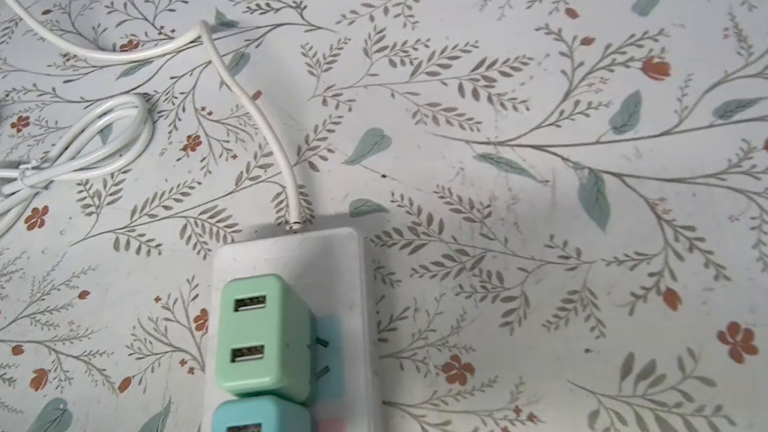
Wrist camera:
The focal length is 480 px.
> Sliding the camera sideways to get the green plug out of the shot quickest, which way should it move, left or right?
right
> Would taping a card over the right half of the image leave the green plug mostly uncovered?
yes
